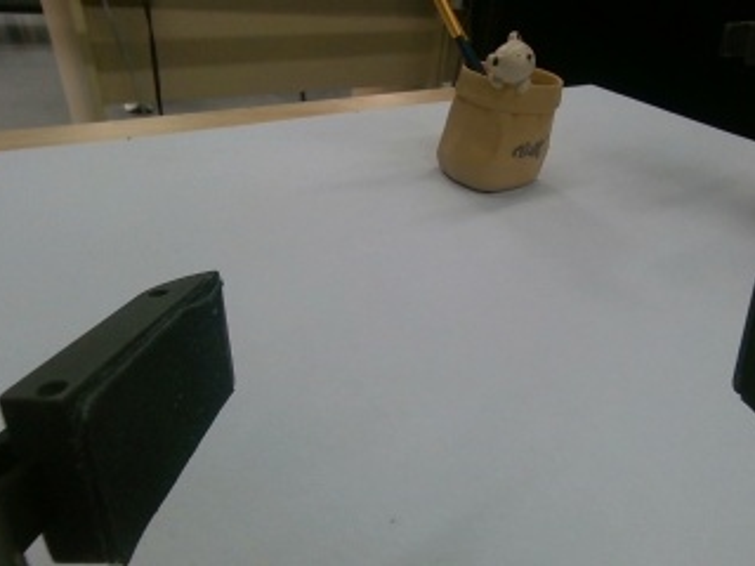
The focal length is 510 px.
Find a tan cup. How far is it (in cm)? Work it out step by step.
Location: (501, 119)
Edge pixels: (448, 114), (549, 139)
Apparent size = √((549 - 448)² + (139 - 114)²) = 104 px
Real size ≈ 7.5 cm
Depth = focal length · real size / apparent size = 510 · 7.5 / 104 = 36.8 cm
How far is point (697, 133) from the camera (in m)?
0.58
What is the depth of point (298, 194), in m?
0.34
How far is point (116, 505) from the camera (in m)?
0.06
